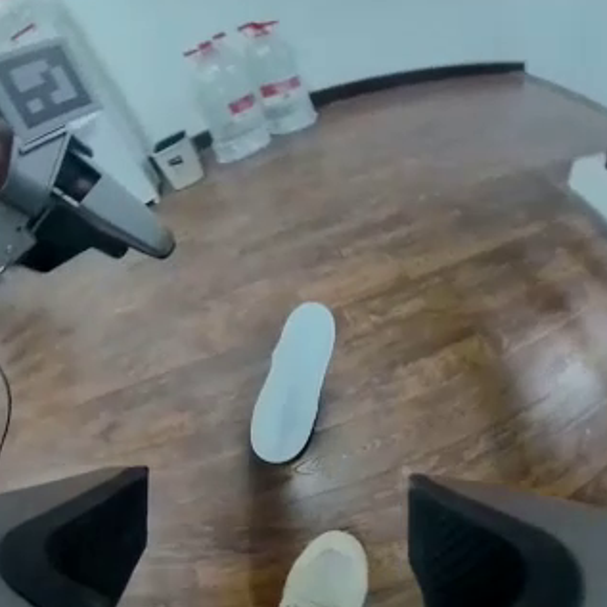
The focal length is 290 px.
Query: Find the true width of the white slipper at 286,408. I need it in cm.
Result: 10.5 cm
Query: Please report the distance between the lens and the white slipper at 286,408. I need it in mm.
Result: 528 mm
